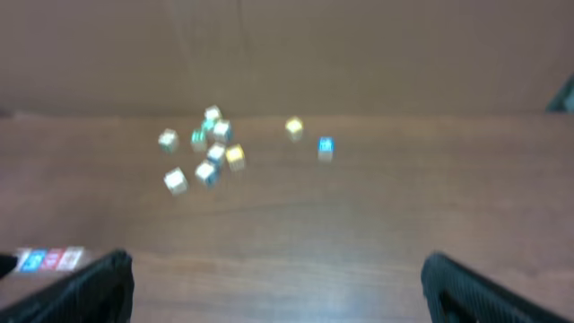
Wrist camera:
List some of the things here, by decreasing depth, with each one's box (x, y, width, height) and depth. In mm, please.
- small white cube: [204, 105, 18, 15], 698 mm
- small green cube: [201, 119, 16, 16], 669 mm
- small white cube: [213, 120, 19, 23], 658 mm
- small white cube: [158, 129, 20, 24], 653 mm
- small green cube: [190, 129, 17, 23], 650 mm
- small yellow cube: [285, 117, 18, 25], 645 mm
- small white cube: [207, 143, 19, 25], 608 mm
- small blue cube: [318, 137, 17, 25], 607 mm
- small yellow cube: [226, 144, 19, 27], 598 mm
- small white cube: [196, 161, 23, 26], 576 mm
- small white cube: [164, 168, 24, 27], 570 mm
- small white cube: [56, 247, 28, 24], 478 mm

